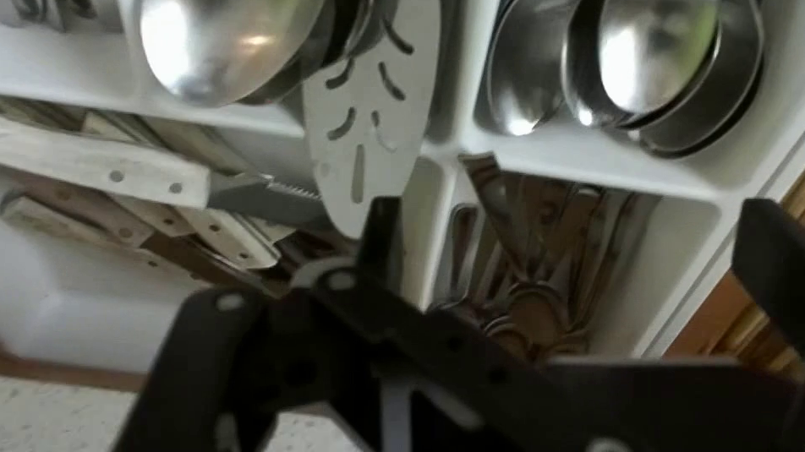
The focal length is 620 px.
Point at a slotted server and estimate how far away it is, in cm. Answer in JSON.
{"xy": [378, 96], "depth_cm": 22.8}
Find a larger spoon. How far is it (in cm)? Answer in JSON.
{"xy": [238, 4], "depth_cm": 20.1}
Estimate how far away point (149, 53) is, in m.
0.203
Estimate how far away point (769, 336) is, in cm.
33.8
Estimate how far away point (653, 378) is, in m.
0.093
